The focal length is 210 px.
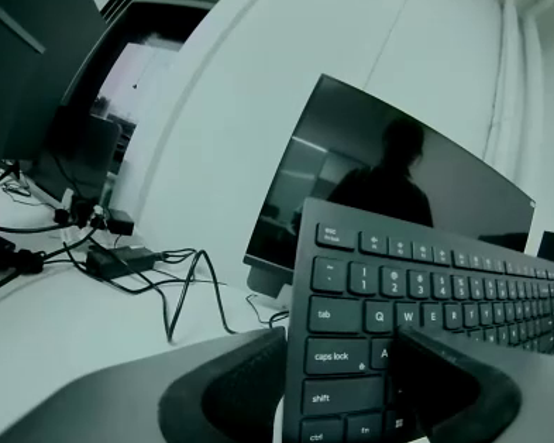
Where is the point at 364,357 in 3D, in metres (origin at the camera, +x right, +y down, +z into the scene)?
(0.036, 0.062, 0.079)

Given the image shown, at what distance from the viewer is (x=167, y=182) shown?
589 millimetres

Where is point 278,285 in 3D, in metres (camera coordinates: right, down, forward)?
(0.000, 0.139, 0.458)

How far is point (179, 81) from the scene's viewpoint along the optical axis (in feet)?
1.860

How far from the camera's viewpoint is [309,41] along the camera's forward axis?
0.561m

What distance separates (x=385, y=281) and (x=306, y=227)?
0.045 metres

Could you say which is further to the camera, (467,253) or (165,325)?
(165,325)

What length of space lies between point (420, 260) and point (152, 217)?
655mm

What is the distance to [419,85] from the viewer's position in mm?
540

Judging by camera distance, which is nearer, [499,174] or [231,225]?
[499,174]

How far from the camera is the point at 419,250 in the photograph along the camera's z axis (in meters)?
0.091

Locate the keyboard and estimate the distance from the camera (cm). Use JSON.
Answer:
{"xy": [450, 285], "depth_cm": 8.4}

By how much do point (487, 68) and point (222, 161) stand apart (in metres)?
1.126

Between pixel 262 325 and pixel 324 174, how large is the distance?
288mm

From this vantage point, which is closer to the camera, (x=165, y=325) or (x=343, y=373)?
(x=343, y=373)

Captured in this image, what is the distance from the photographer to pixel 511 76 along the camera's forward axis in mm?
444

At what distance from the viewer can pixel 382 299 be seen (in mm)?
87

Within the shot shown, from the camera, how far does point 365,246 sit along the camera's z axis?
9.3 cm
